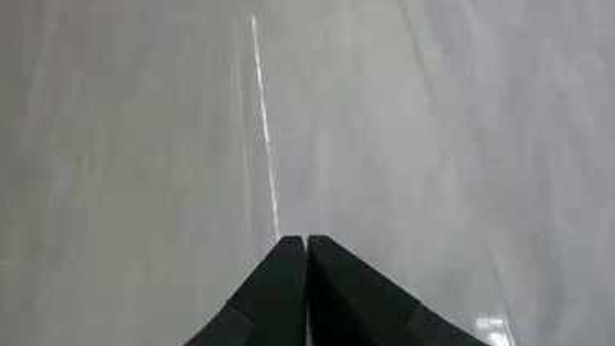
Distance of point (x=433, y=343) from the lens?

I'd say 6.5 cm.

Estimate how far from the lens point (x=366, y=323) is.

Roughly 7.0 cm.

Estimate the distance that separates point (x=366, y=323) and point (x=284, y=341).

Somewhere around 1.2 cm.

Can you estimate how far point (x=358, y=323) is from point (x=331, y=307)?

About 1.3 cm, straight-line.

